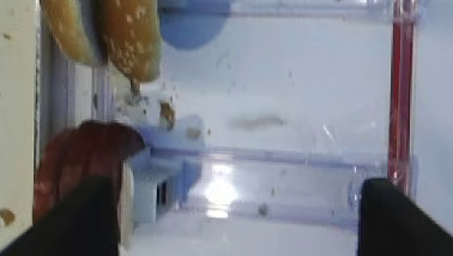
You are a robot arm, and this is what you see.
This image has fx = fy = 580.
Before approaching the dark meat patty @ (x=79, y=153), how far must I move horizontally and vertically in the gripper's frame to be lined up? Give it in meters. left 0.075; down 0.071
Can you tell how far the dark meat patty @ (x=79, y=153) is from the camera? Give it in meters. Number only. 0.283
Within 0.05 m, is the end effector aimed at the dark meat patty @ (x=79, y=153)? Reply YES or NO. NO
